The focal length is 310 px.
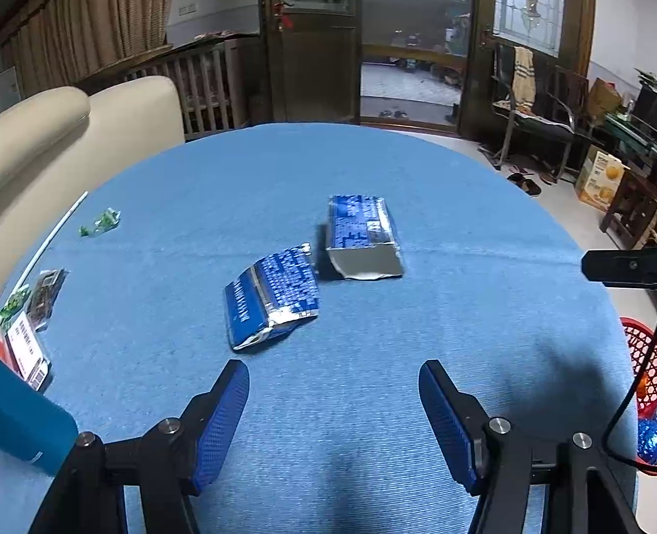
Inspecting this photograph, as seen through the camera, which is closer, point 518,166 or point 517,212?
point 517,212

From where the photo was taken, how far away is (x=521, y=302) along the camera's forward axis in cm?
25.3

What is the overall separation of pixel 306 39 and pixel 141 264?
182.6 centimetres

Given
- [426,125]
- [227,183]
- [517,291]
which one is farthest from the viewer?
[426,125]

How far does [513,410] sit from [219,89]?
2.091 meters

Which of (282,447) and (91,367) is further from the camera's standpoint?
(91,367)

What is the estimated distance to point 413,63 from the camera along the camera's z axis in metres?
2.230

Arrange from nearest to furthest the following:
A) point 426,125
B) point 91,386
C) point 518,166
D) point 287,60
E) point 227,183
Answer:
point 91,386
point 227,183
point 287,60
point 518,166
point 426,125

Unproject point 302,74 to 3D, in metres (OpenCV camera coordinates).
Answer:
(-0.163, -1.212, 1.642)

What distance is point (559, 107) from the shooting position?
1652 mm

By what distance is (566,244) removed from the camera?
32.3 cm

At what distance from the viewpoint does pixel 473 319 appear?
242 millimetres

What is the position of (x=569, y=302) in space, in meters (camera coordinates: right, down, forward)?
(0.256, 0.033, 0.249)

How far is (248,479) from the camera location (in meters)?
0.153

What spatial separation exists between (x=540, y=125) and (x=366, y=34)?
151.1 cm

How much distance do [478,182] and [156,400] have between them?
0.495 metres

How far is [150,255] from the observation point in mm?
309

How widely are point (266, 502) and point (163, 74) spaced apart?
2251mm

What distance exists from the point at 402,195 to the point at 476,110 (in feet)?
7.864

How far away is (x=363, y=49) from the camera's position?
2.008m

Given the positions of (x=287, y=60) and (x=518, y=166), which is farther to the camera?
(x=518, y=166)

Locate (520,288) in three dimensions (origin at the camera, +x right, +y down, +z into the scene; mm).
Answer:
(194, 19, 265)

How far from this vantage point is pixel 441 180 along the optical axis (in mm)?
424
